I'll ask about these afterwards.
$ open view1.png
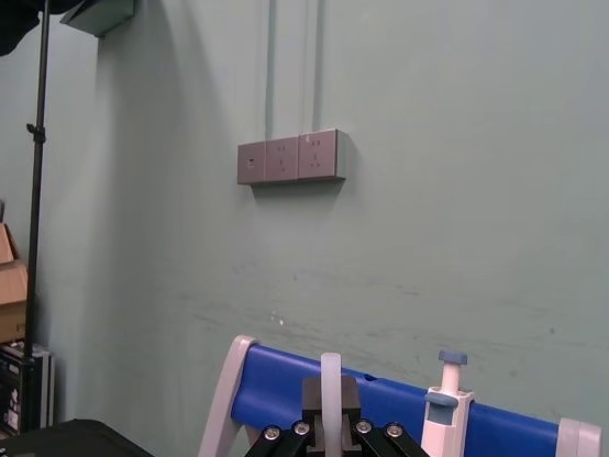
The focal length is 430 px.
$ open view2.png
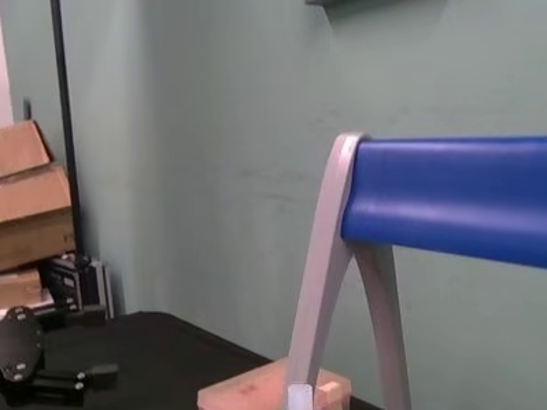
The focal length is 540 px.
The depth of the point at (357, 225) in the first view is 78.8 cm.
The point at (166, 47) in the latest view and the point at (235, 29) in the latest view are 28.4 cm apart.
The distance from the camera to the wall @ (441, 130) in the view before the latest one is 69.7 cm.
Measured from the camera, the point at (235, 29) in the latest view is 109.5 cm away.
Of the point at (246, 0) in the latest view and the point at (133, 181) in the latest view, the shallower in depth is the point at (246, 0) in the latest view.
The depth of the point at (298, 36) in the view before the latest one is 89.9 cm.
